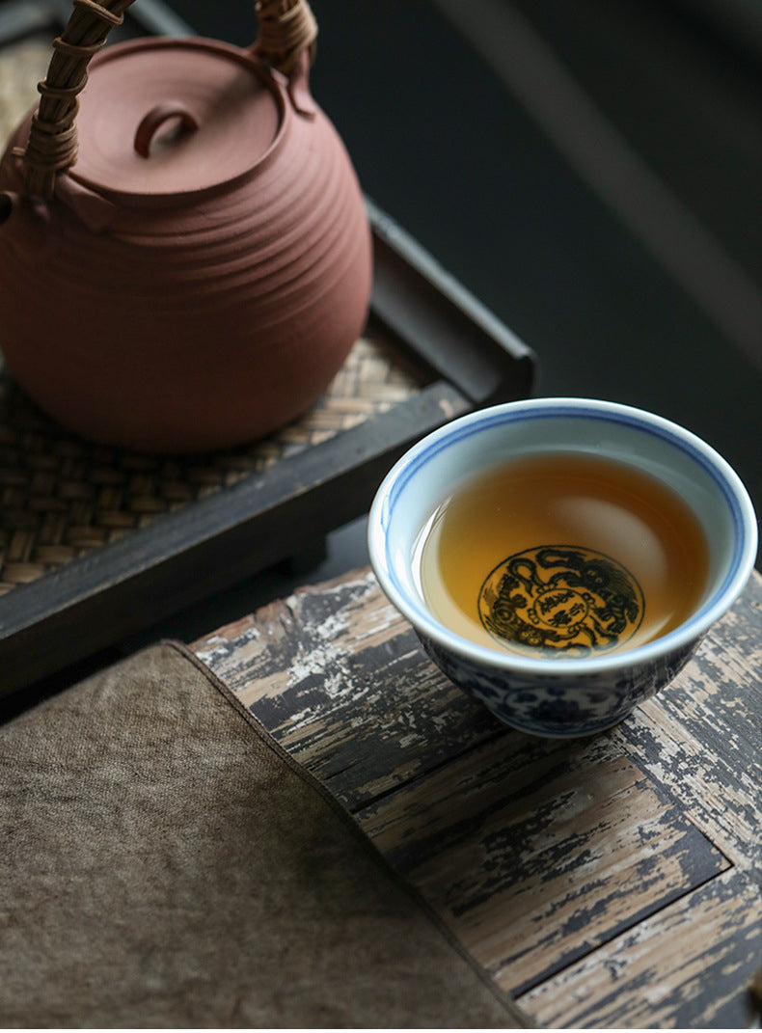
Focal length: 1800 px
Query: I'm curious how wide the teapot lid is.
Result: 6.3 centimetres
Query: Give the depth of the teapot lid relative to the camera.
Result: 53.5 centimetres
